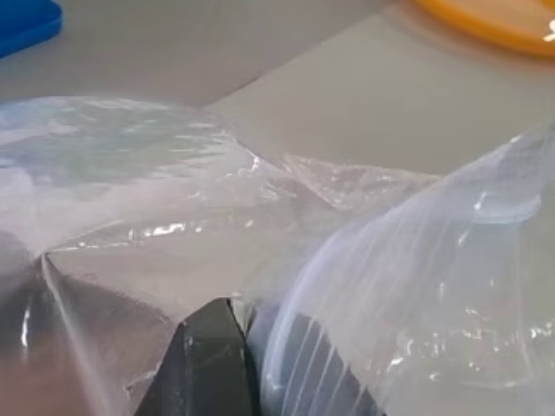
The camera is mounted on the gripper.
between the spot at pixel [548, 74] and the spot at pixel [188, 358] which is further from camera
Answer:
spot at pixel [548, 74]
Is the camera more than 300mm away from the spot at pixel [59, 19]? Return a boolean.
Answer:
true
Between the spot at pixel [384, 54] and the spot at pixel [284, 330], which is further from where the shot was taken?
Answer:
spot at pixel [384, 54]
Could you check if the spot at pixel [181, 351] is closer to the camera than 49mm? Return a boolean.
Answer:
false
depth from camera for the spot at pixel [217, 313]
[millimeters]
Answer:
83
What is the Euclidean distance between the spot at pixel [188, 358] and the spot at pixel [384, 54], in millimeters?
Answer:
421
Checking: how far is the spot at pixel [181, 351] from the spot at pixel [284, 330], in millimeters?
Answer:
12
